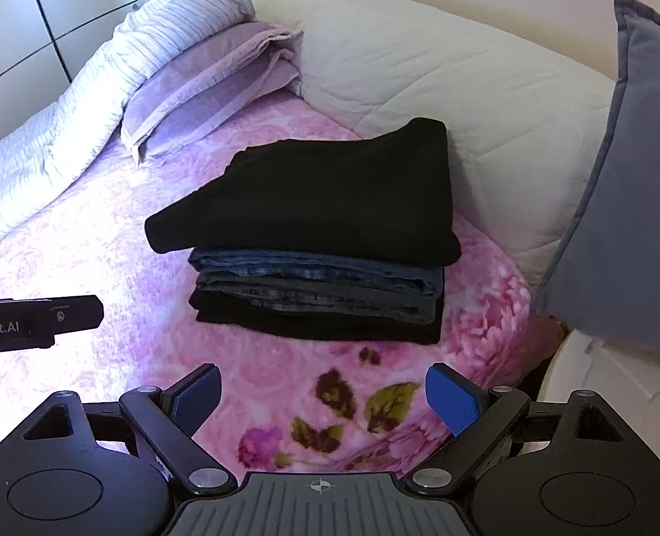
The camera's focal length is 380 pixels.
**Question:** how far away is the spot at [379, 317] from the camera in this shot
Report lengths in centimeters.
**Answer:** 44

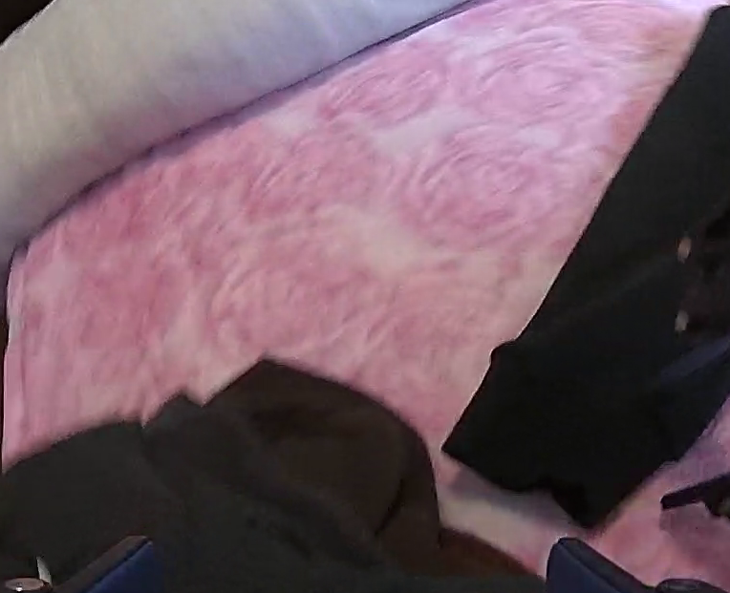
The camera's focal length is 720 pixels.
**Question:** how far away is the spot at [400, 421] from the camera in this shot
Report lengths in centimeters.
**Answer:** 33

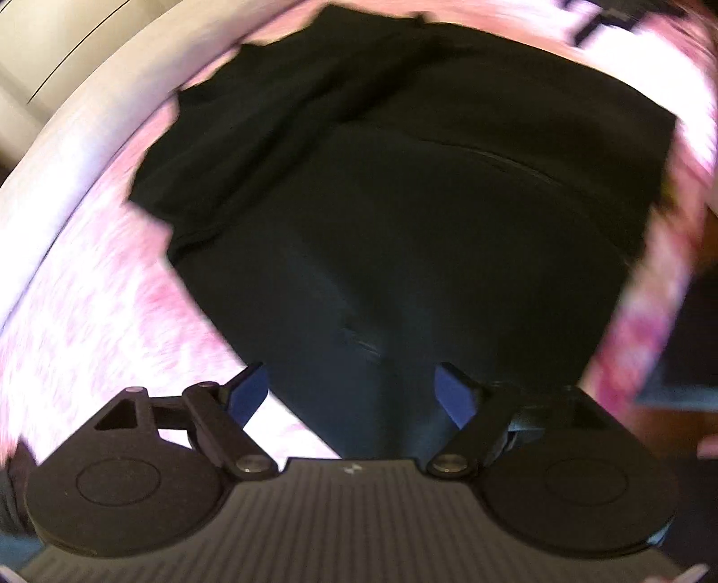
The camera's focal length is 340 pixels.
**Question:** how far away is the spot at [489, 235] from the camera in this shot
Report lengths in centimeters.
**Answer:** 23

